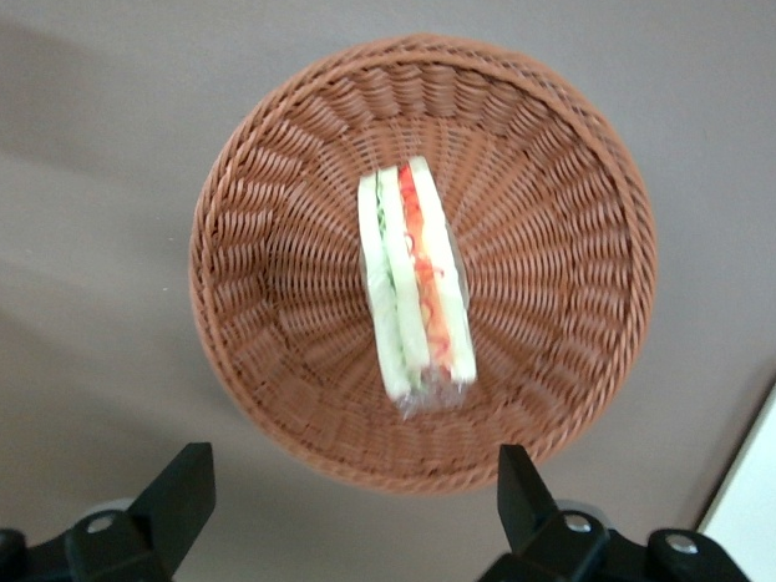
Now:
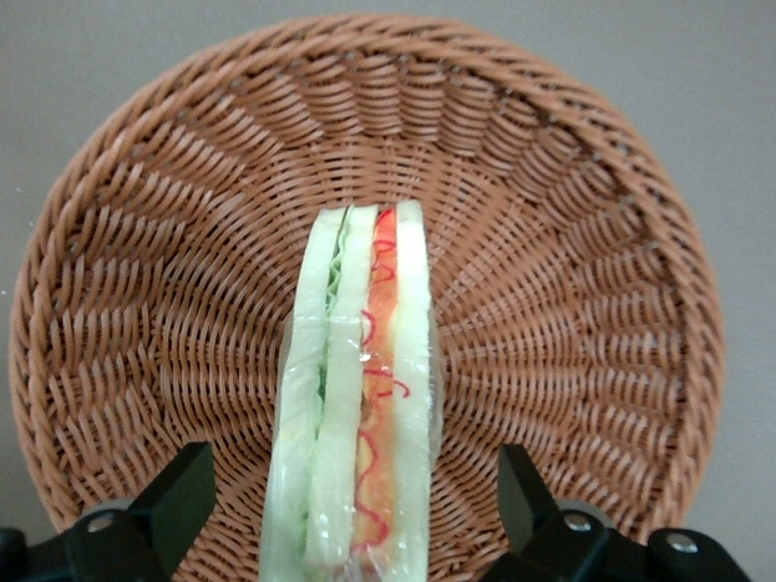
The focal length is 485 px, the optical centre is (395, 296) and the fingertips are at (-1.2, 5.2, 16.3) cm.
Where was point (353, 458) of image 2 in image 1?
[420, 314]
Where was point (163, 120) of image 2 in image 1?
[251, 147]
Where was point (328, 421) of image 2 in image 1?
[400, 299]
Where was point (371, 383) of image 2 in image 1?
[420, 274]
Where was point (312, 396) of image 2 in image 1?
[387, 288]
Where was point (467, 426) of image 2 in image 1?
[493, 303]
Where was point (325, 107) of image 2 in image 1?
[346, 109]
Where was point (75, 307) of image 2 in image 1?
[223, 281]
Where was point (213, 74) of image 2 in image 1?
[276, 110]
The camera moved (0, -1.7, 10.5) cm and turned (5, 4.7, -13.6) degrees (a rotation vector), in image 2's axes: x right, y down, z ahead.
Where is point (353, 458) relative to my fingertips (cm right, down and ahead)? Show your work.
Match in image 1: (420, 314)
Lens distortion: small
With the camera's turn undone = (420, 314) rotated by (-5, -4.7, 13.6) degrees = (371, 357)
Shift in y = 357 − 458 = -101 px
Pixels from centre = 357 − 296 = 61 px
Depth = (focal length × move down − pixels from centre × move ahead) / shift = (485 × (-1.7) − 61 × 10.5) / (-101) = (-824.5 − 640.5) / (-101) = -1465 / (-101) = 14.5 cm
Right of the camera = (x − centre x) × depth / focal length = (353 − 395) × 14.5 / 485 = -1.3 cm
Down from the camera = (y − centre y) × depth / focal length = (458 − 296) × 14.5 / 485 = 4.8 cm
From the fingertips = (right, down, depth) − fingertips = (-1.3, 4.8, 14.5) − (-1.2, 5.2, 16.3) = (-0.1, -0.4, -1.8) cm
Between the fingers? yes
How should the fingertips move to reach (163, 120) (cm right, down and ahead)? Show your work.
Match in image 1: (251, 147)
Lens distortion: small
With the camera's turn undone = (251, 147) rotated by (-5, -4.7, 13.6) degrees = (246, 155)
Shift in x = 246 − 163 = 83 px
Pixels from centre = 246 − 395 = -149 px
Depth = (focal length × move right − pixels from centre × move ahead) / shift = (485 × 0 − (-149) × 10.5) / 83 = (0 − (-1564.5)) / 83 = 1564.5 / 83 = 18.8 cm
Right of the camera = (x − centre x) × depth / focal length = (163 − 395) × 18.8 / 485 = -9.0 cm
Down from the camera = (y − centre y) × depth / focal length = (120 − 296) × 18.8 / 485 = -6.8 cm
From the fingertips = (right, down, depth) − fingertips = (-9.0, -6.8, 18.8) − (-1.2, 5.2, 16.3) = (-7.8, -12.0, 2.5) cm
Between the fingers? no
